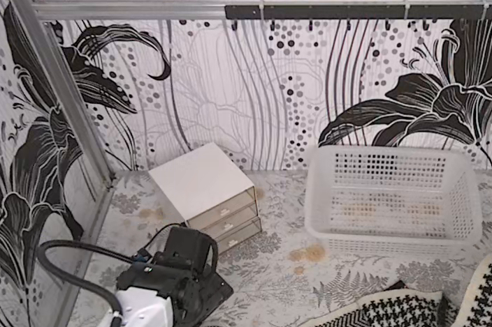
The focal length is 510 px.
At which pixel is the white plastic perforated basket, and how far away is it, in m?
(363, 201), 1.172 m
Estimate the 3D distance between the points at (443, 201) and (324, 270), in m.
0.329
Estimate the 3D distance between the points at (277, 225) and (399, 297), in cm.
32.5
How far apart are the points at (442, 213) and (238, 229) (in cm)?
45.6
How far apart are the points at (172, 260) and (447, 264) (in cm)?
60.6
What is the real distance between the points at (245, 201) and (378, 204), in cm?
31.0
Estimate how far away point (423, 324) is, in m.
0.949
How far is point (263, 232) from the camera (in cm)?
112.1
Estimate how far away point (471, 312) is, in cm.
76.6
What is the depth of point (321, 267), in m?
1.068
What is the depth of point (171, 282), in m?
0.600
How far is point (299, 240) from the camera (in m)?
1.115
